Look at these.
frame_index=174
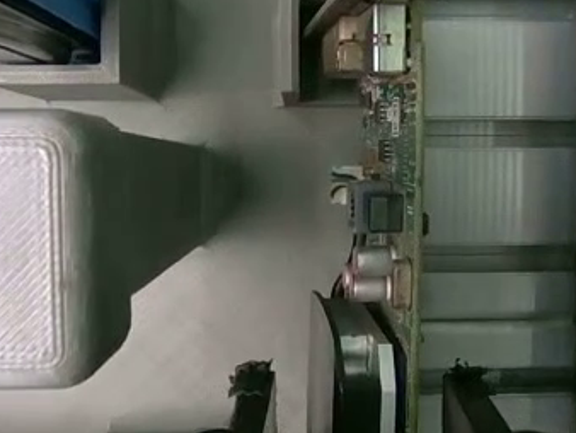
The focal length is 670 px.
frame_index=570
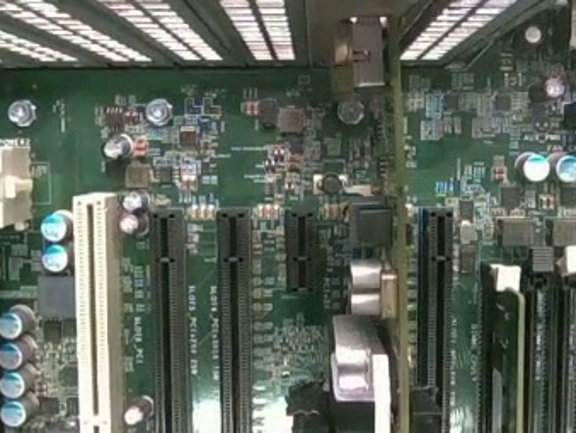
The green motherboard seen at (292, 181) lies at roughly 0.207 meters from the camera.
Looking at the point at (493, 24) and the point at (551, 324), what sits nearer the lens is the point at (493, 24).
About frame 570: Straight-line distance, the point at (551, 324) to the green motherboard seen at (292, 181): 0.091 meters.
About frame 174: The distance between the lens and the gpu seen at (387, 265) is 0.137 meters.
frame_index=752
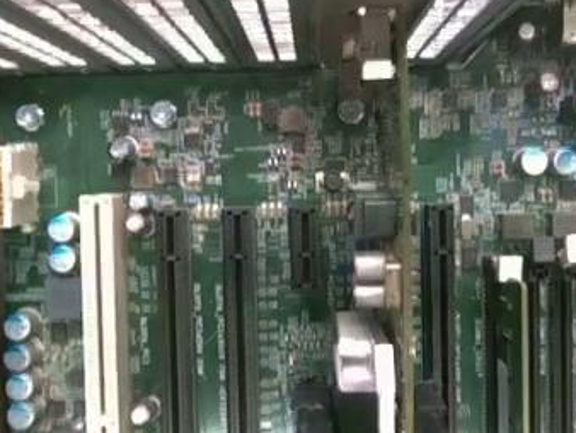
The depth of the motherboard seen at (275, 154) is 0.211 meters.
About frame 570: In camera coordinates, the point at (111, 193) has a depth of 0.206 meters.
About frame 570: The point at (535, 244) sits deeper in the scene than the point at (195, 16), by 0.076 meters.
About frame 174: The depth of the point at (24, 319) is 0.068 meters.
